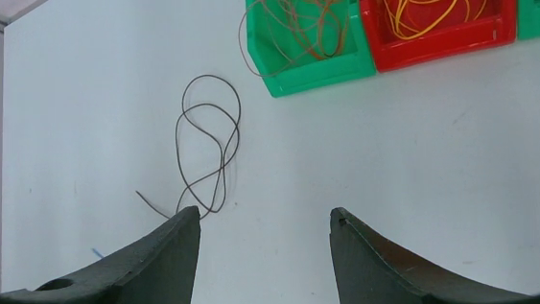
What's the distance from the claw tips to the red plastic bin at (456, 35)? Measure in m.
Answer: 0.286 m
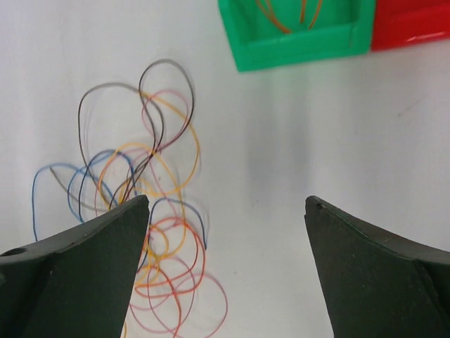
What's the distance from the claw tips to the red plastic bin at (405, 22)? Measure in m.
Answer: 0.207 m
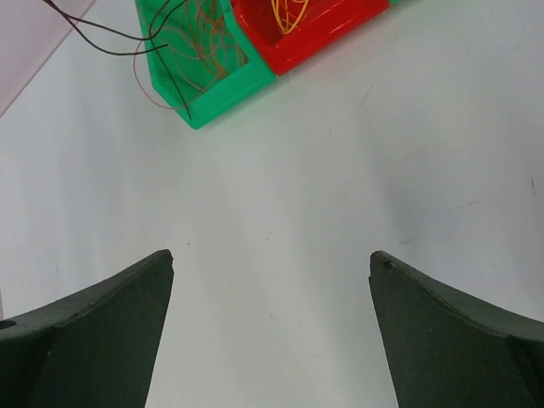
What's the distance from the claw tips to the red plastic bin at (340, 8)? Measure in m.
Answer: 0.264 m
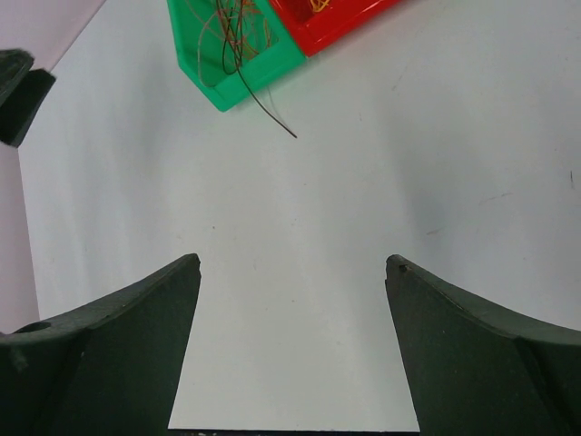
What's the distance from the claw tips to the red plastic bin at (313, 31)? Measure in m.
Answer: 0.258 m
